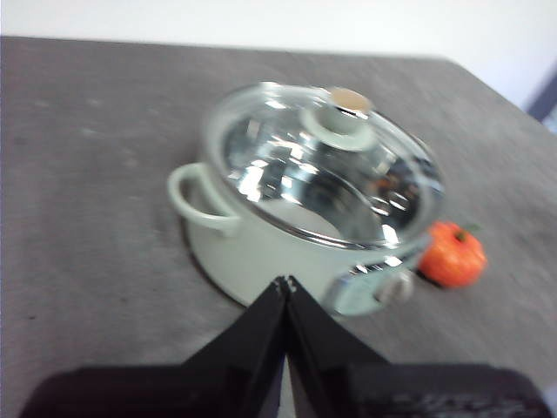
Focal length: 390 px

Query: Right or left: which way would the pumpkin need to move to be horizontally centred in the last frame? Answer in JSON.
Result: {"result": "left"}
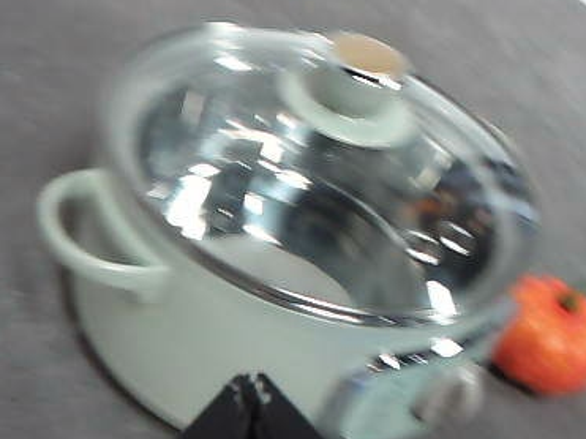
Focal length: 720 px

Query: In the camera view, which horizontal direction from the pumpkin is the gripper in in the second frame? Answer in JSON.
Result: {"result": "left"}
